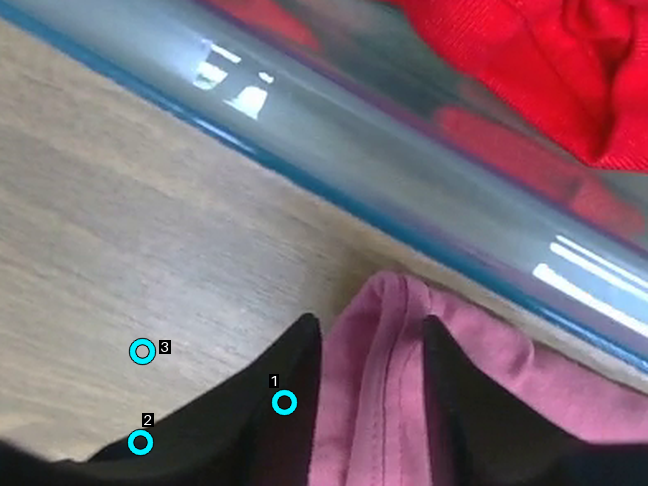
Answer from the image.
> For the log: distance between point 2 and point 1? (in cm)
2.3 cm.
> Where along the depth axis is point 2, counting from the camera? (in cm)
8.2 cm.
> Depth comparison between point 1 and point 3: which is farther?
Point 3.
